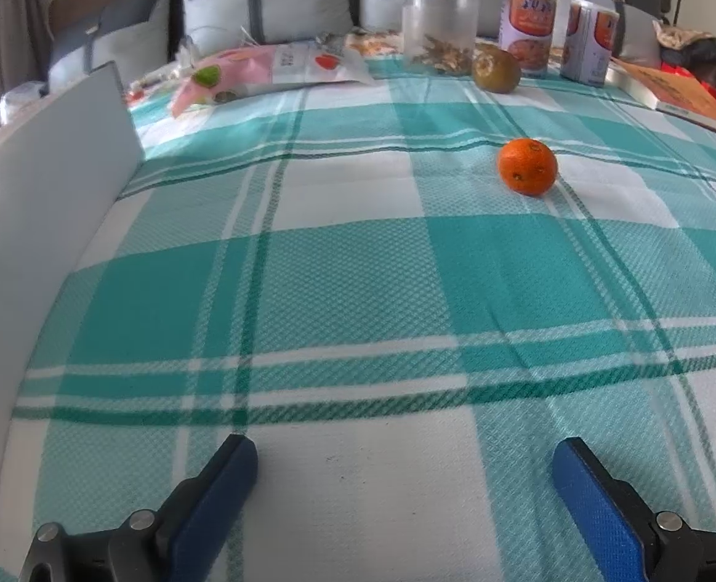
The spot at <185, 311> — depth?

about 15.8 cm

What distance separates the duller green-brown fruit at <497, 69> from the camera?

about 30.4 cm

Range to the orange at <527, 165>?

about 17.8 cm

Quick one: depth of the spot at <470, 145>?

about 23.7 cm

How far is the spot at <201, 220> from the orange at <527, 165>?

about 18.1 cm

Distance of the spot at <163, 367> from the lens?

about 13.9 cm

